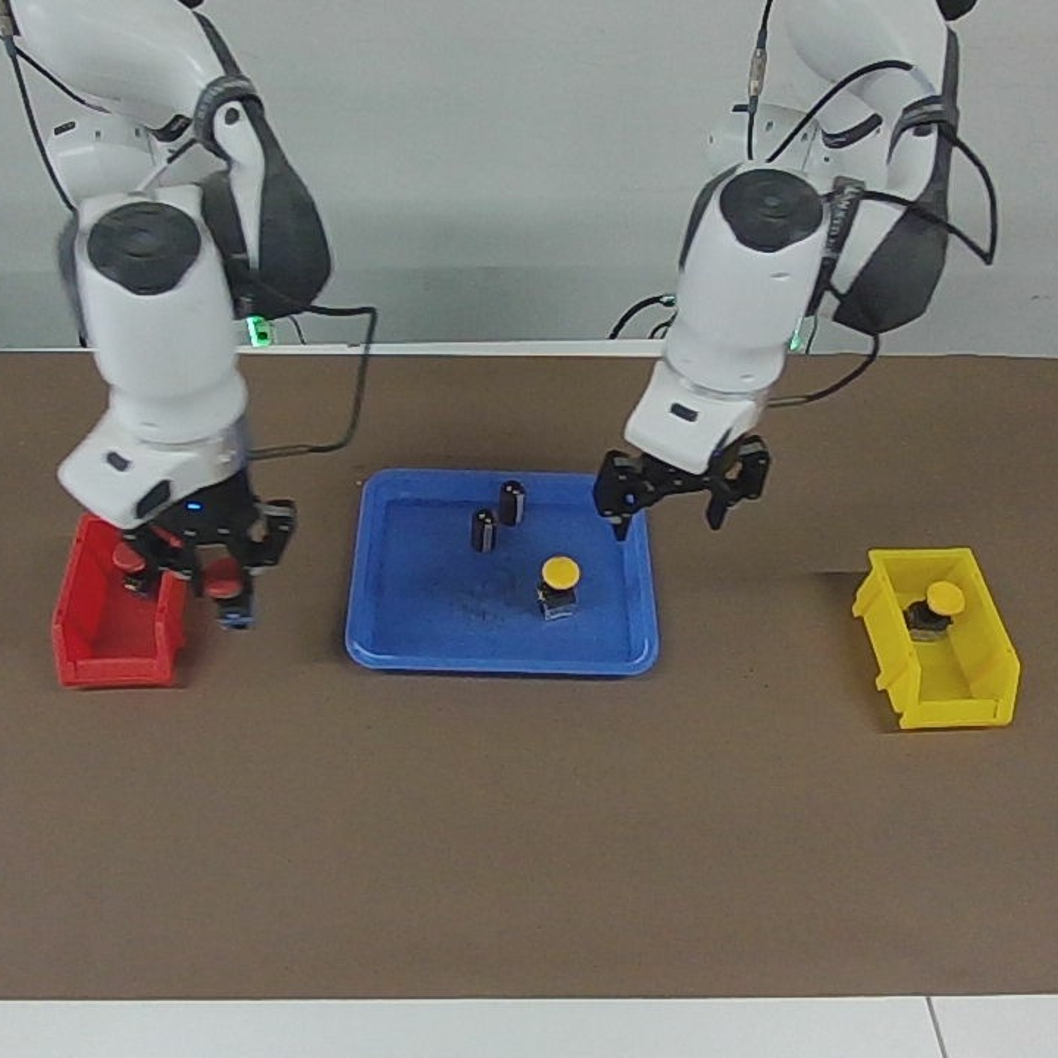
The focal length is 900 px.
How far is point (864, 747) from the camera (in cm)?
92.1
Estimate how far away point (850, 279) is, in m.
0.639
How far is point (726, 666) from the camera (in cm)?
97.6
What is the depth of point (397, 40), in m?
1.503
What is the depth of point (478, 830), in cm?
86.9
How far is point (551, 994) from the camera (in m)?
0.783
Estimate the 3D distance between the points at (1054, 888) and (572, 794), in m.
0.455
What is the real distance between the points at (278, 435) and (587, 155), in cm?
91.7
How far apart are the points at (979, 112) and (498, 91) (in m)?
0.888
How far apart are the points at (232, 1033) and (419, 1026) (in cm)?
15.8
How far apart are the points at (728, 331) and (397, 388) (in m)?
0.654
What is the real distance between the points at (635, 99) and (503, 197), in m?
0.303
